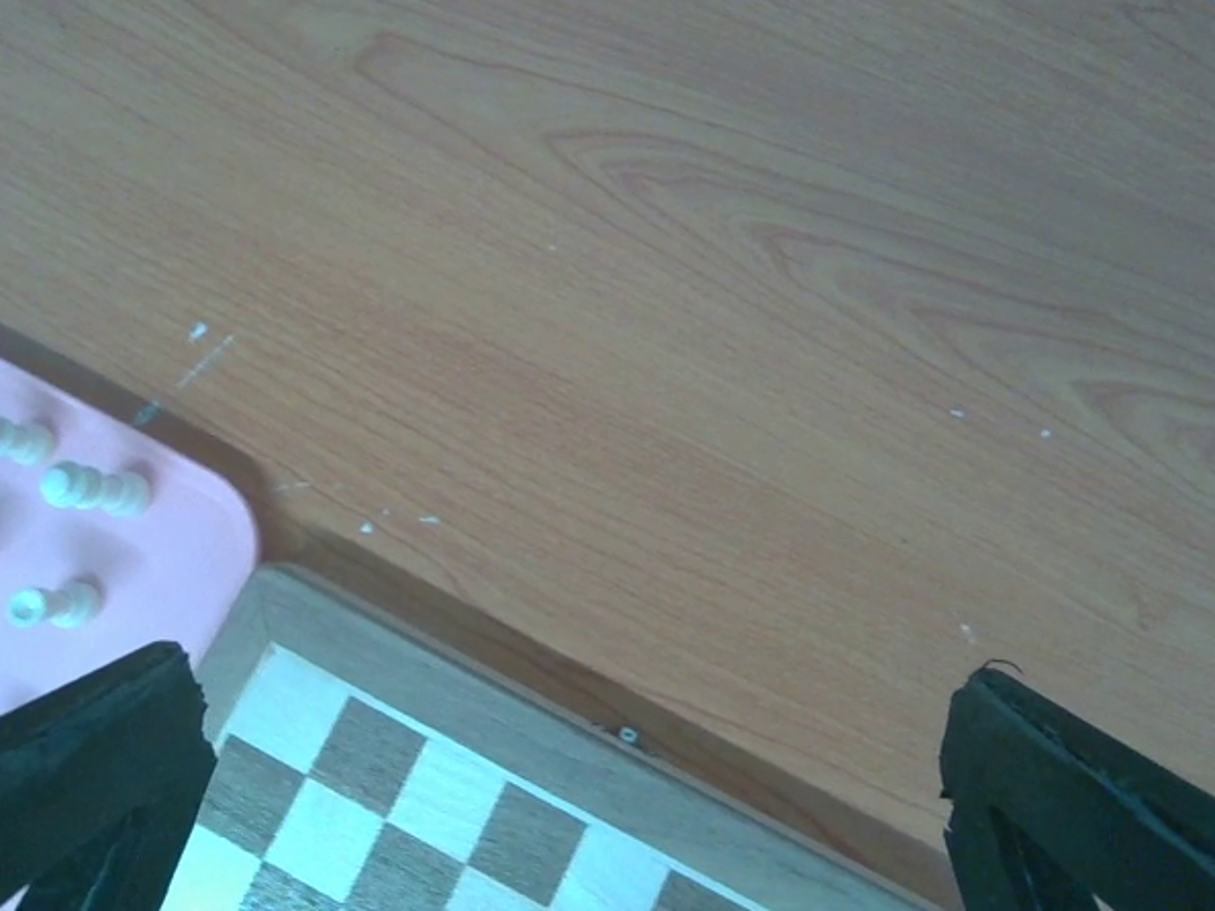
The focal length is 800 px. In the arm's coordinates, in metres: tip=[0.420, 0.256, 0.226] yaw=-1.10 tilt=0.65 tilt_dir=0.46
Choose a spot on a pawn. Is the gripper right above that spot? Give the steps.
Pawn: at (72, 487)
Spot straight below the gripper: (578, 622)
Error right in the picture ≈ -0.168 m
Error up in the picture ≈ 0.044 m
Picture right, in the arm's axes = (cos(yaw), sin(yaw)) = (cos(-1.10), sin(-1.10)) = (0.454, -0.891)
Picture up, in the arm's axes = (-sin(yaw), cos(yaw)) = (0.891, 0.454)
Move = error right * picture right + error up * picture up = -0.168 * (0.454, -0.891) + 0.044 * (0.891, 0.454) = (-0.037, 0.170) m
Goal = tip + move = (0.420, 0.256) + (-0.037, 0.170) = (0.383, 0.426) m
Length of the move = sqrt((-0.037)^2 + 0.170^2) = 0.174 m
Lined up (within 0.02 m)? 0.174 >= 0.02, so no
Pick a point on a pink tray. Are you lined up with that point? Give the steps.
Pink tray: at (172, 564)
Spot straight below the gripper: (578, 622)
Error right in the picture ≈ -0.155 m
Error up in the picture ≈ 0.019 m
Picture right, in the arm's axes = (cos(yaw), sin(yaw)) = (cos(-1.10), sin(-1.10)) = (0.454, -0.891)
Picture up, in the arm's axes = (-sin(yaw), cos(yaw)) = (0.891, 0.454)
Move = error right * picture right + error up * picture up = -0.155 * (0.454, -0.891) + 0.019 * (0.891, 0.454) = (-0.053, 0.147) m
Goal = tip + move = (0.420, 0.256) + (-0.053, 0.147) = (0.367, 0.403) m
Length of the move = sqrt((-0.053)^2 + 0.147^2) = 0.156 m
Lined up (within 0.02 m)? 0.156 >= 0.02, so no
